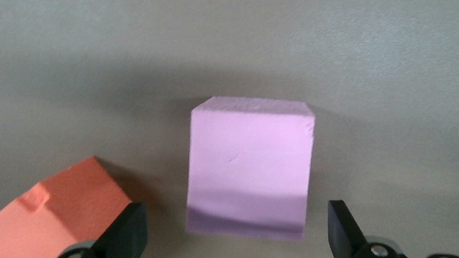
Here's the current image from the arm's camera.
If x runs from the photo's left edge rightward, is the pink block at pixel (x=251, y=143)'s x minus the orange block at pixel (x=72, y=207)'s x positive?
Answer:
Yes
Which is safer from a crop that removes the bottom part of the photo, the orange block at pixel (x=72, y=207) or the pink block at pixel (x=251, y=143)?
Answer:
The pink block
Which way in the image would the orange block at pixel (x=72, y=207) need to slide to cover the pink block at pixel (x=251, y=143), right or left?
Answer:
Right
